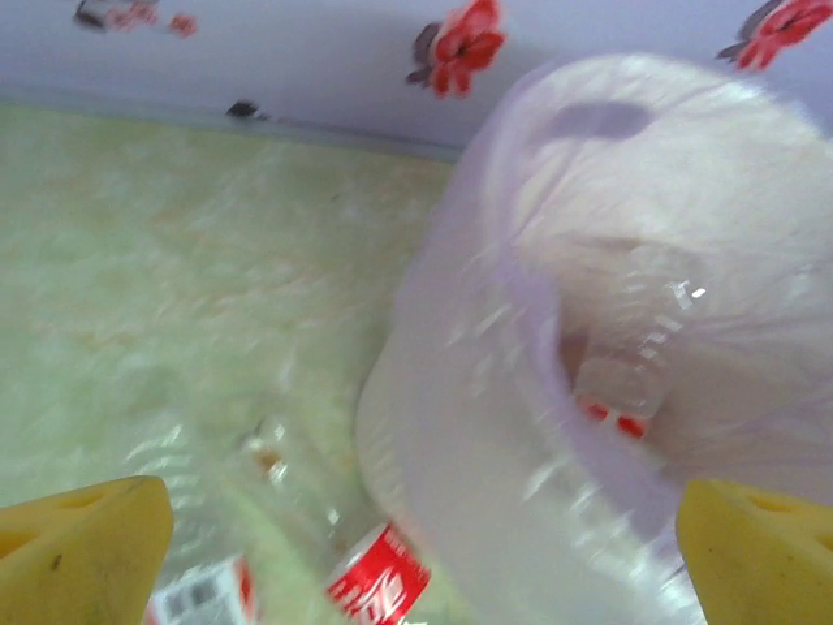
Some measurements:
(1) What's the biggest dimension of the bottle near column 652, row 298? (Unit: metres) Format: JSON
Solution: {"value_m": 0.131}
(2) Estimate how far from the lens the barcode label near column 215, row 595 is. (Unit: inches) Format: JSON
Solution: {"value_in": 11.8}
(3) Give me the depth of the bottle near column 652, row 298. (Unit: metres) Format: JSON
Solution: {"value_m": 0.372}
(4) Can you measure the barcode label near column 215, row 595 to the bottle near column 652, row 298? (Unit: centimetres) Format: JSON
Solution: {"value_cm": 34.9}
